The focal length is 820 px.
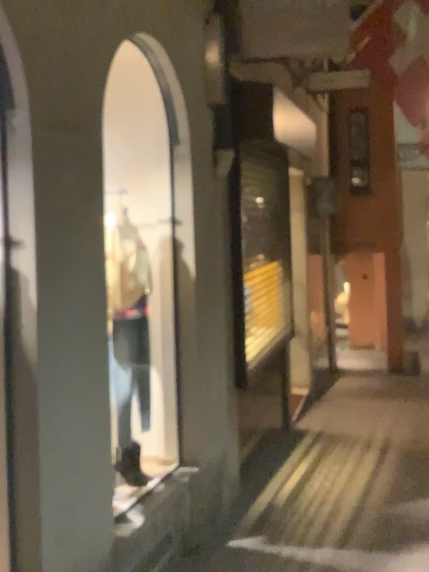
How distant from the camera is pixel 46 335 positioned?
340cm

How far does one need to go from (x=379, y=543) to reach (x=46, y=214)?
294 centimetres

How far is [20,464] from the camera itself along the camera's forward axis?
11.1 ft

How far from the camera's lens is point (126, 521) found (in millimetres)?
4362

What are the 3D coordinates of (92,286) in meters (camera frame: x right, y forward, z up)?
(-0.55, 3.67, 0.00)

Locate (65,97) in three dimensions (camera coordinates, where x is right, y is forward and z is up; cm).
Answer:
(-65, 348, 82)

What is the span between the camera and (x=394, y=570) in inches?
182

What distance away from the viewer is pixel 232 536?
5.02 m

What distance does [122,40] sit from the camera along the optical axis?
4262 mm

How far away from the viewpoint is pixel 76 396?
3.63m

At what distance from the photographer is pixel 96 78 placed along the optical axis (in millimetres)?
3801

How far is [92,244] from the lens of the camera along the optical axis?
364 centimetres

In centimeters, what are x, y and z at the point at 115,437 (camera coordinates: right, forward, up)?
(-50, 421, -76)
